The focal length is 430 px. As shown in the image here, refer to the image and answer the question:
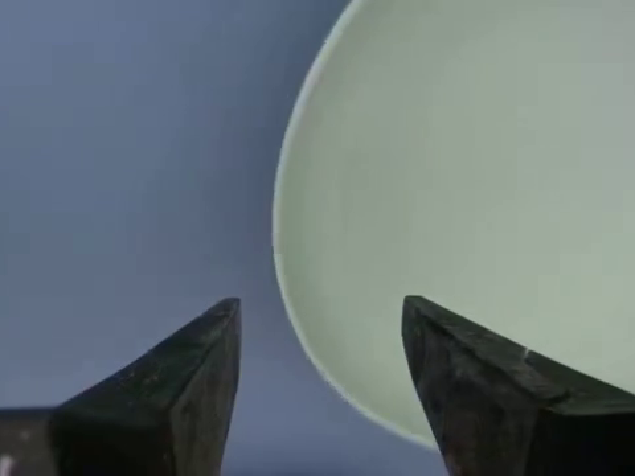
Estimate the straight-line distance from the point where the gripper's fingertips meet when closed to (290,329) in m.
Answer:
0.069

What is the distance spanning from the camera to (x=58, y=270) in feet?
0.511

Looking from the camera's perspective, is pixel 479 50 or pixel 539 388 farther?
pixel 479 50

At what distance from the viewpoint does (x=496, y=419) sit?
0.069 m

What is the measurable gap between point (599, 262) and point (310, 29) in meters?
0.138

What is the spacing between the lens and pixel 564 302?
0.178m

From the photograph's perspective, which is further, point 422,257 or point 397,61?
point 422,257

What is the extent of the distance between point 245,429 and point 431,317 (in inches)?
5.58

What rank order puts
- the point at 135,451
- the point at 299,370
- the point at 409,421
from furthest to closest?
the point at 299,370
the point at 409,421
the point at 135,451

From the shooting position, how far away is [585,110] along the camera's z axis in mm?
146

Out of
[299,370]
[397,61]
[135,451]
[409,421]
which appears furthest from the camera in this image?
[299,370]

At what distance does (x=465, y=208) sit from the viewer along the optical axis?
157 millimetres

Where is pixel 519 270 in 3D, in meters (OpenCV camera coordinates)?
(0.077, 0.013, 0.170)

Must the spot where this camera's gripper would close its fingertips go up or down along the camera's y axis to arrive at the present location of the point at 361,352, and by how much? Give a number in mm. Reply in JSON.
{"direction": "down", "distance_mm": 24}

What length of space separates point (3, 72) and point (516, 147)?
16.7cm

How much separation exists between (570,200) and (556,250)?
20mm

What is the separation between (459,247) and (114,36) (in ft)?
0.448

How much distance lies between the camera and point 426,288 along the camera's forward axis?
0.558 feet

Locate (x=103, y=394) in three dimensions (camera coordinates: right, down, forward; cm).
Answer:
(-2.9, 2.1, 5.6)

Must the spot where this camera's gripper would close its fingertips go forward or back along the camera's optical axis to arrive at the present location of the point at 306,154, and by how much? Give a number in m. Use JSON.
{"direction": "forward", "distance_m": 0.020}

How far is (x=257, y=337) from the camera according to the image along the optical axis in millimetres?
176

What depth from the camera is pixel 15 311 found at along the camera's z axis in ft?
0.531

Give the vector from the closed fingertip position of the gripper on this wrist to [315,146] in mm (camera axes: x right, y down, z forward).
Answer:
(-3, -48, 23)

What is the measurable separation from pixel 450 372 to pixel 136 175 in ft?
0.381

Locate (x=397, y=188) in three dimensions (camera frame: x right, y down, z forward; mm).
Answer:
(28, -17, 152)

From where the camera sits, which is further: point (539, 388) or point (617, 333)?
point (617, 333)

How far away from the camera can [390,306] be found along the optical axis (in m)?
0.172
